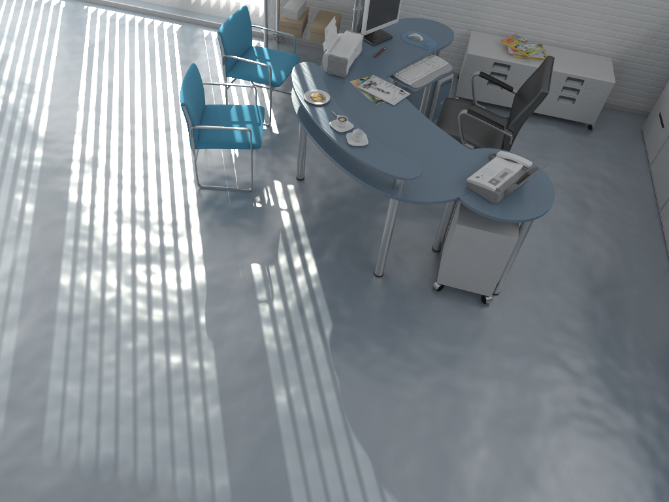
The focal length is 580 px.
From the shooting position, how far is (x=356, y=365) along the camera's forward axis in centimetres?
332

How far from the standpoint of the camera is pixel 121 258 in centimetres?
370

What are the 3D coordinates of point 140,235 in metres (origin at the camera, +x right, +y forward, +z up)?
(-1.29, 3.84, 0.10)

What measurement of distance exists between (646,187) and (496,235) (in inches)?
83.9

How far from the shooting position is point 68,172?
419 centimetres

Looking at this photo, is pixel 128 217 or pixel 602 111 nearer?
pixel 128 217

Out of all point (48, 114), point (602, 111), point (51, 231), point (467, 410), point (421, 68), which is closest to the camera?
point (467, 410)

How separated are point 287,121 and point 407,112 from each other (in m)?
1.40

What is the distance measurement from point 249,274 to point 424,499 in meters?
1.69

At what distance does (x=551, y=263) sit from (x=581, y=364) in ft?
2.61

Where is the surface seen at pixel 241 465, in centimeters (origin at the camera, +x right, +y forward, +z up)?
(-46, 288, -107)

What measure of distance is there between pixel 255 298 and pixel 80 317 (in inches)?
39.9

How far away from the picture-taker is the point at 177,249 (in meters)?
3.79

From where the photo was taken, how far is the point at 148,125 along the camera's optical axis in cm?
463

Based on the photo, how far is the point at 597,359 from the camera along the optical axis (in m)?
3.49

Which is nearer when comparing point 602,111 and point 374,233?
point 374,233

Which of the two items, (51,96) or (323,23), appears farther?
(323,23)

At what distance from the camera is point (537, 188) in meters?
3.33

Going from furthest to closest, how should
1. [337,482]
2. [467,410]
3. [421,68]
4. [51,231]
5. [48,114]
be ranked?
[48,114] > [421,68] > [51,231] > [467,410] > [337,482]

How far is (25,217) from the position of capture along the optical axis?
3.87 meters

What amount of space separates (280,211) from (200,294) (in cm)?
89

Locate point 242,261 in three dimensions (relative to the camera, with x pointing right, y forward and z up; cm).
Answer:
(-60, 377, -7)

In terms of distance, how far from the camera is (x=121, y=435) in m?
2.94
